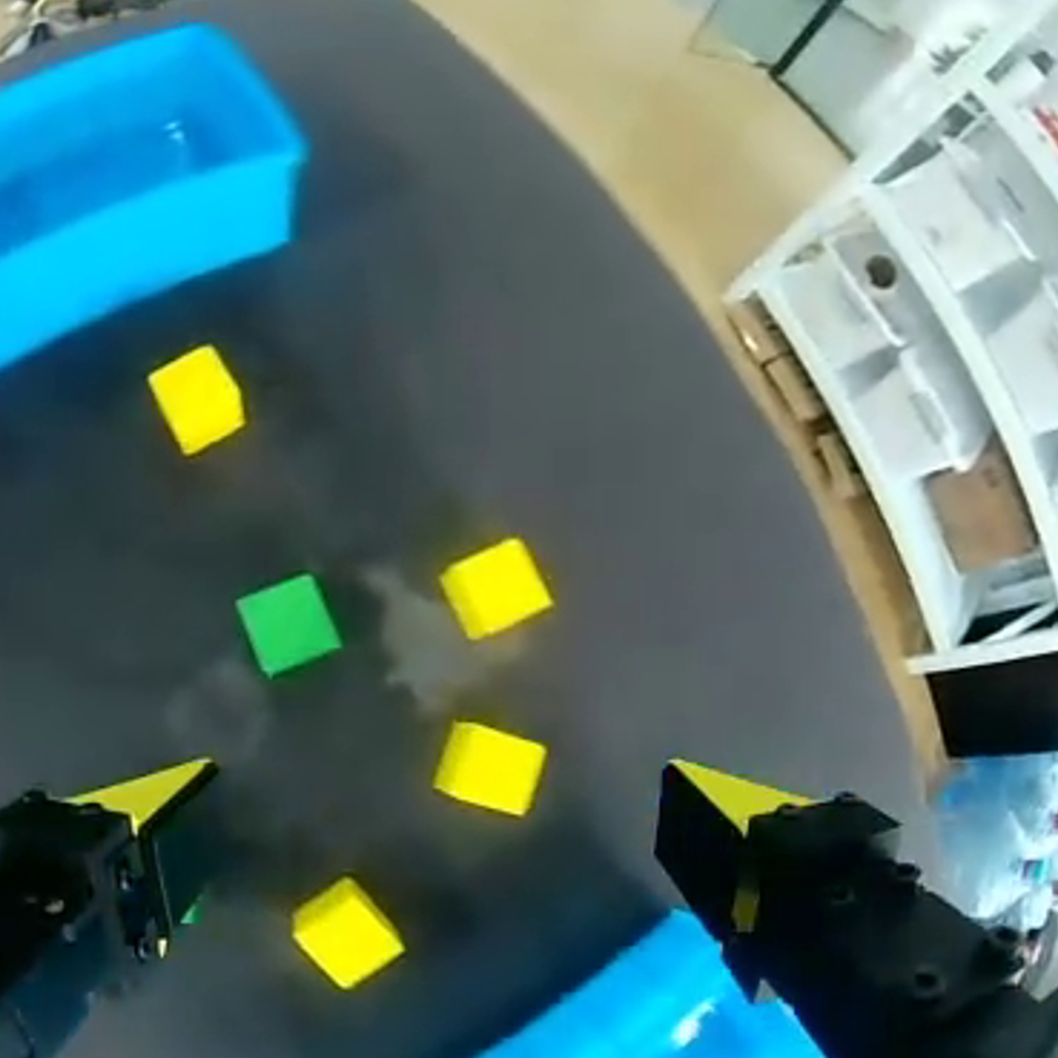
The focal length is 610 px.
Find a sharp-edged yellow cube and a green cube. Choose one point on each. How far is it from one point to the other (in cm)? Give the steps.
Sharp-edged yellow cube: at (491, 766), depth: about 22.0 cm
Green cube: at (288, 623), depth: about 21.5 cm
Gap in the image plane: about 9.3 cm
Depth gap = 22.0 - 21.5 = 0.5 cm
Straight-line distance = sqrt(gap in the image plane^2 + depth gap^2) = sqrt(9.3^2 + 0.5^2) = 9.3 cm
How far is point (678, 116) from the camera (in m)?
1.598
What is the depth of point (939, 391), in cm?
98.5
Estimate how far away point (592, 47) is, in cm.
160.4
